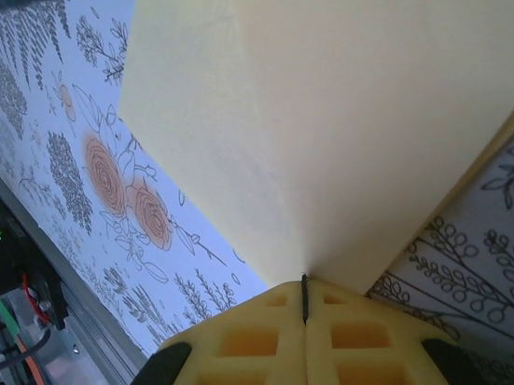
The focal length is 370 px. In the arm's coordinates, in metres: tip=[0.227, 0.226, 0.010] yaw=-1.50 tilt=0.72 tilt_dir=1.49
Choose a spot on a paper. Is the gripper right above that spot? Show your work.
Paper: at (318, 84)
Where the gripper would land: (310, 296)
Gap right in the picture: about 0.004 m
Gap up in the picture: about 0.055 m
Picture right, in the arm's axes = (cos(yaw), sin(yaw)) = (cos(-1.50), sin(-1.50)) = (0.071, -0.997)
Picture up, in the arm's axes = (-sin(yaw), cos(yaw)) = (0.997, 0.071)
Move = gap right * picture right + gap up * picture up = 0.004 * (0.071, -0.997) + 0.055 * (0.997, 0.071) = (0.055, 0.000) m
New position = tip + move = (0.227, 0.226) + (0.055, 0.000) = (0.282, 0.226) m
Distance to move = sqrt(0.055^2 + 0.000^2) = 0.055 m
Lined up (within 0.02 m)? 0.055 >= 0.02, so no
